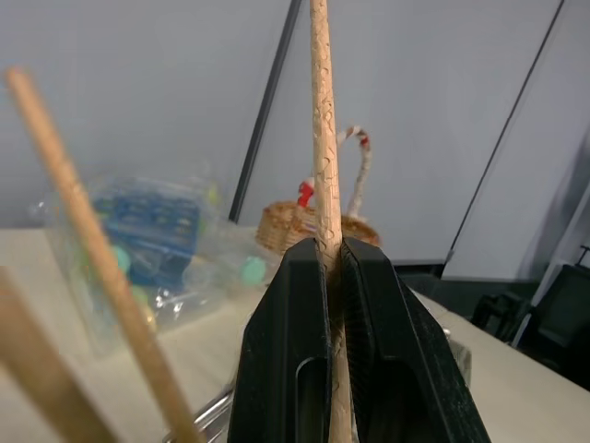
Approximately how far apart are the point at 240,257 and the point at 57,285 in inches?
7.65

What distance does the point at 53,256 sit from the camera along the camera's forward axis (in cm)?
42.3

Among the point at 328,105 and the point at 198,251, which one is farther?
the point at 198,251

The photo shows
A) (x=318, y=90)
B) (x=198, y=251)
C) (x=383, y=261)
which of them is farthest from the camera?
(x=198, y=251)

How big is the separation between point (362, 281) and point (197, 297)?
0.356 m

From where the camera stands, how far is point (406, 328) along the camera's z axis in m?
0.063

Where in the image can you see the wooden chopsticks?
(320, 139)

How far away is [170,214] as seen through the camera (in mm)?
452

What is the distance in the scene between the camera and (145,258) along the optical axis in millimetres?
369

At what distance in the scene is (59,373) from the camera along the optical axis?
73mm

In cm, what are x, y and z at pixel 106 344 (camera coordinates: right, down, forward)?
(-16.5, 10.5, 31.8)

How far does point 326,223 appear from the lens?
92 millimetres

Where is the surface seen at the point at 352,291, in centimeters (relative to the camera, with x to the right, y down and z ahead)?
(1.2, 1.4, 7.5)

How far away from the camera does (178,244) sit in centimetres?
41.8

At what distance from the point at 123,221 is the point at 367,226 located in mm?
374

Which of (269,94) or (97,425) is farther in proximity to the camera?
(269,94)

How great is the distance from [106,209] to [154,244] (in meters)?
0.086

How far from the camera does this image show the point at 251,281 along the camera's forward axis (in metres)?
0.423
